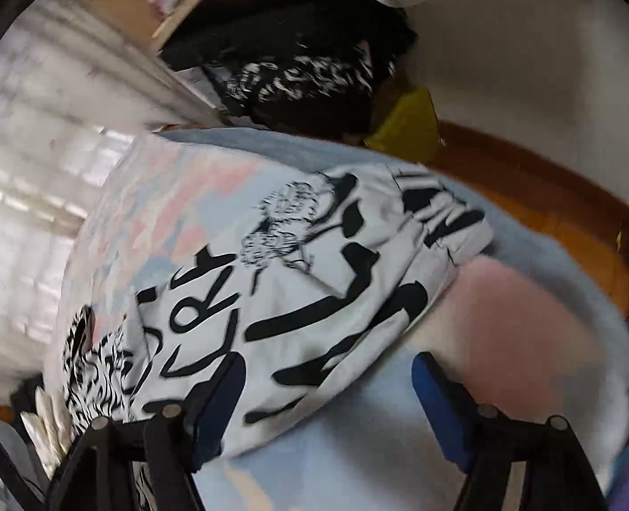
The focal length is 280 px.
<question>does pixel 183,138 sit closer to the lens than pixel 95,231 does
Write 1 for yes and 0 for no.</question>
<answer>1</answer>
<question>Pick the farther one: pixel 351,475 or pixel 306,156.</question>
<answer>Pixel 306,156.</answer>
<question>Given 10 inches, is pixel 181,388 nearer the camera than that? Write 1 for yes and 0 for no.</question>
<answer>1</answer>
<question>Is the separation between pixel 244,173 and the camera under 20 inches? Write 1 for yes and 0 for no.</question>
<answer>1</answer>
